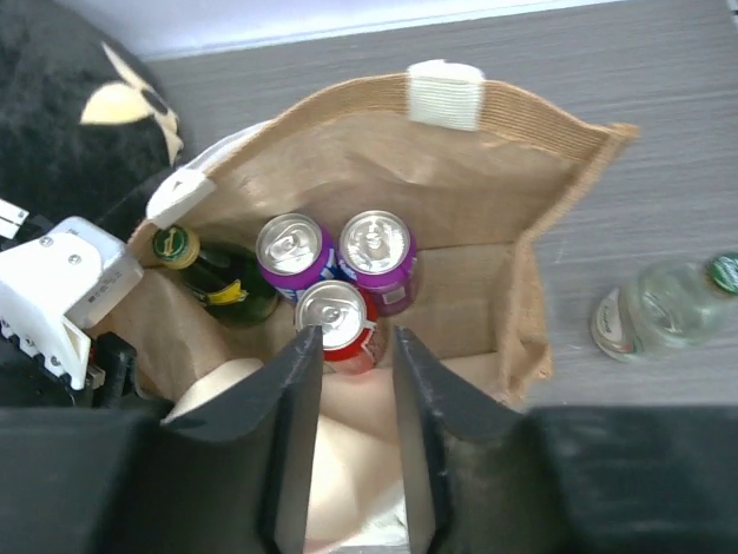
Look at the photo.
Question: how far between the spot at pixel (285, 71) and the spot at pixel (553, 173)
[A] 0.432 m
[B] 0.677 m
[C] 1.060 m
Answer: A

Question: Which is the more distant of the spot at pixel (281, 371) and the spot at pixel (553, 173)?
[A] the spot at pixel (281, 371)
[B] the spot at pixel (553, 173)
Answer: B

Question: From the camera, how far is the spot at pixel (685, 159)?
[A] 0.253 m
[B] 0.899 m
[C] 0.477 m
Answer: C

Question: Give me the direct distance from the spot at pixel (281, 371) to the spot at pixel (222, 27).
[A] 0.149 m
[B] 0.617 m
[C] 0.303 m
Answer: B

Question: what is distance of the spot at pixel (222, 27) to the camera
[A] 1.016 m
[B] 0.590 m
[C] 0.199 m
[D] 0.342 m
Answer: B

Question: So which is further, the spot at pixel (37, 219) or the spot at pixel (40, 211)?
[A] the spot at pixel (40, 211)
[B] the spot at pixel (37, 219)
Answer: A

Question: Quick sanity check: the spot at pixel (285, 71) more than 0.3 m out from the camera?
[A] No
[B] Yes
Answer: B

